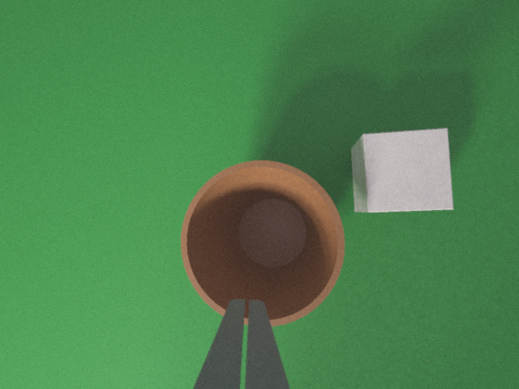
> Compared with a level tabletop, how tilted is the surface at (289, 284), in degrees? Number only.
75
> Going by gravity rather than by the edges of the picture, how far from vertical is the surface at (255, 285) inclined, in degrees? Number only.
15
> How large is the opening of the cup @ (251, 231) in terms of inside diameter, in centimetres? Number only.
6
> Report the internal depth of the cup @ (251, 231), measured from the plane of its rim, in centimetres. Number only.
5
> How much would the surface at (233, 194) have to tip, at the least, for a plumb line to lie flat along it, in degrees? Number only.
14
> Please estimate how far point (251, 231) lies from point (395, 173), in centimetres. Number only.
8
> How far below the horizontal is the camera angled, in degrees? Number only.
82
